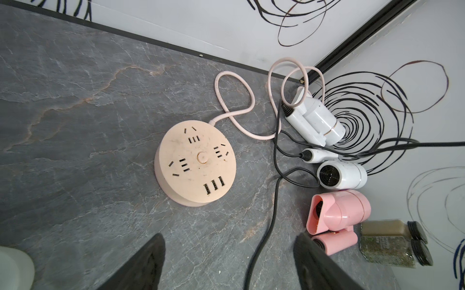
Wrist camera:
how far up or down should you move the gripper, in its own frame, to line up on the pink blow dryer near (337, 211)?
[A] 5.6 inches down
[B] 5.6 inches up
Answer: A
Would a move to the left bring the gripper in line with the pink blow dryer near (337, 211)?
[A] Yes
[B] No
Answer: B
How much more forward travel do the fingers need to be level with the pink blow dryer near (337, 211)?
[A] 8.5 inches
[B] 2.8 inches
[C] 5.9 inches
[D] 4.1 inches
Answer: C
